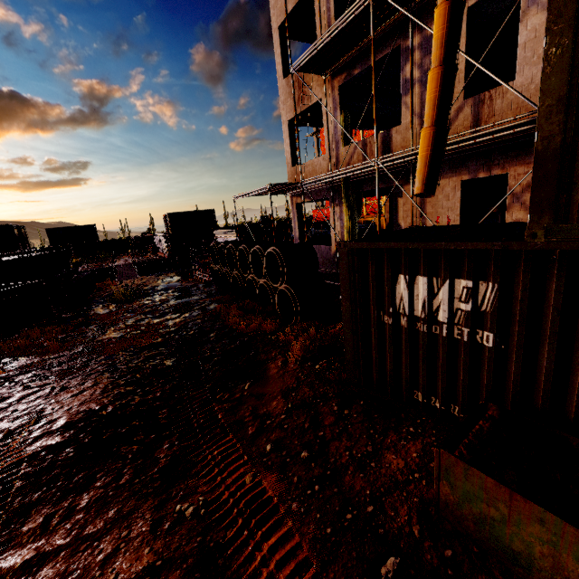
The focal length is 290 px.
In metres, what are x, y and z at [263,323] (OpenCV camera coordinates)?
(-0.74, 0.98, 8.32)

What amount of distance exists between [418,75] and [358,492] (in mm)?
10436

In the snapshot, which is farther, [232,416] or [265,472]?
[232,416]

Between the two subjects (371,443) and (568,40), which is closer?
(568,40)

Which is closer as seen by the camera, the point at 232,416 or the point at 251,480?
the point at 251,480

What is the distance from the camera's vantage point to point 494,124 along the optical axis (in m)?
5.66

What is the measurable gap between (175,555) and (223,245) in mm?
11059

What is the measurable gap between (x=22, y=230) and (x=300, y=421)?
38.5m

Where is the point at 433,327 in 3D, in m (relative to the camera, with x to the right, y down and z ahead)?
(1.90, 0.51, 3.80)

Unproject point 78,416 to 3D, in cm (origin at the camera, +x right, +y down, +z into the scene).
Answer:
(-373, 224, 511)

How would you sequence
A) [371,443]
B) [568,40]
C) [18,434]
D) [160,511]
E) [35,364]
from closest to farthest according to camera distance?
[568,40], [160,511], [371,443], [18,434], [35,364]

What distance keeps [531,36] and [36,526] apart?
11832mm

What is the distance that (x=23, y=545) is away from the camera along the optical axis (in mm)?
3100

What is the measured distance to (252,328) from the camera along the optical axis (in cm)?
844

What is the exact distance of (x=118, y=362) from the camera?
293 inches

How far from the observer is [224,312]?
997 cm

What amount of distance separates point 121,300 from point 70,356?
646 cm

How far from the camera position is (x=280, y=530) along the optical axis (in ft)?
9.48

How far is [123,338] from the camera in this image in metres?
8.81

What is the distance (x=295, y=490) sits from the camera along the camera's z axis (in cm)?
336

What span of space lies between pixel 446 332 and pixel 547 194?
5.81ft

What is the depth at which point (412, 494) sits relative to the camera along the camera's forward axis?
310 centimetres

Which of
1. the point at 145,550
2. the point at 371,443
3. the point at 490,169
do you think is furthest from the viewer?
the point at 490,169
